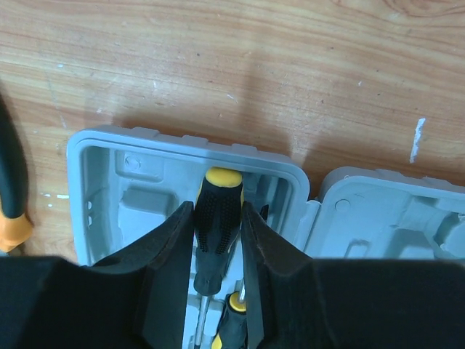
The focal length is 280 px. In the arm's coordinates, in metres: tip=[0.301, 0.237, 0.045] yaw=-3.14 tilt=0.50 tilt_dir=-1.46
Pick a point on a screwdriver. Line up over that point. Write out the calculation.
Screwdriver: at (220, 198)
Going straight down, the gripper lands at: (218, 209)
Offset right in the image ≈ 0.003 m
Offset up in the image ≈ 0.013 m
Image right, in the arm's axes = (cos(yaw), sin(yaw)) = (cos(-3.14), sin(-3.14)) = (-1.000, -0.002)
Image up, in the arm's axes = (-sin(yaw), cos(yaw)) = (0.002, -1.000)
Move = offset right * image right + offset up * image up = 0.003 * (-1.000, -0.002) + 0.013 * (0.002, -1.000) = (-0.003, -0.013) m
Target = tip + move = (0.301, 0.237) + (-0.003, -0.013) = (0.298, 0.224) m
Length of the move = sqrt((-0.003)^2 + (-0.013)^2) = 0.013 m
Lined up to begin with (within 0.02 m)? 0.013 < 0.02, so yes
